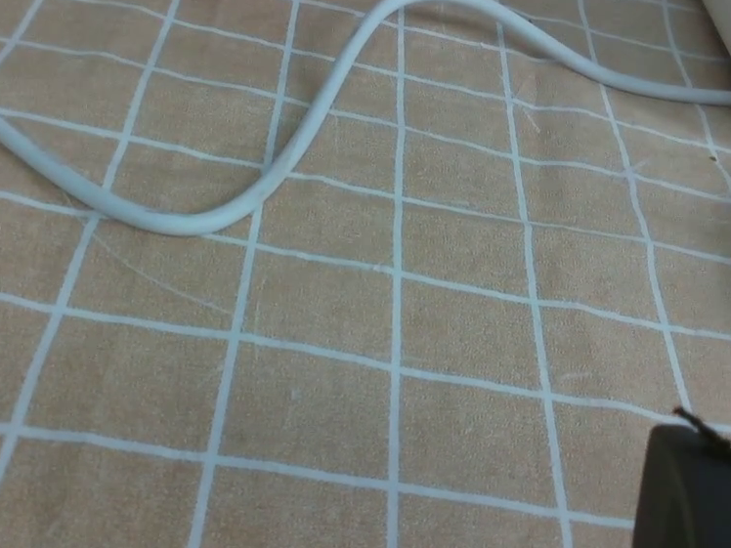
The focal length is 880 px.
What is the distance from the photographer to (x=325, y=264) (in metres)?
0.271

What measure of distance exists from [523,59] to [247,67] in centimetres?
13.5

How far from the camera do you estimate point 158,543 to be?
7.76 inches

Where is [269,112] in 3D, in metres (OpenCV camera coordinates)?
(-0.034, -0.057, 0.314)

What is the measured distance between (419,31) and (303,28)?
0.056 meters

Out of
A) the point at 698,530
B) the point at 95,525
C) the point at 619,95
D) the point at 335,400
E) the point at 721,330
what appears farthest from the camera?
the point at 619,95

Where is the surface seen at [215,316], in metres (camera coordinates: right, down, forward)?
(-0.042, 0.012, 0.245)

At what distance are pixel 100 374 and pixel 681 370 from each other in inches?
7.20

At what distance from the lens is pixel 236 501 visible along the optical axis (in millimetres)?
209

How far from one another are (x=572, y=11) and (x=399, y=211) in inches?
7.78

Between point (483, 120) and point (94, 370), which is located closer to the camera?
point (94, 370)

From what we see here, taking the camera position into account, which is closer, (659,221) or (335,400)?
(335,400)

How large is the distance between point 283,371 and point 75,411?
5.4 cm

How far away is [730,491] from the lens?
0.097 m

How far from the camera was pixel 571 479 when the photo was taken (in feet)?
0.808

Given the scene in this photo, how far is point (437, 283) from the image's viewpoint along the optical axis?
28.2 centimetres

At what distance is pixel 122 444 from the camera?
21.0 centimetres

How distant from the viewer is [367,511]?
0.219 metres

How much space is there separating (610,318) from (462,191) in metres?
0.069

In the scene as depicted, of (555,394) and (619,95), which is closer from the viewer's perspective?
(555,394)

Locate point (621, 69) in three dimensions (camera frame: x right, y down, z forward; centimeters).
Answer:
(11.9, -9.5, 41.0)

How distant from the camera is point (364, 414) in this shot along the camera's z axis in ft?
0.781

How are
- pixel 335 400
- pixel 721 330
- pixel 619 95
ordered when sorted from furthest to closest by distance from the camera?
pixel 619 95
pixel 721 330
pixel 335 400
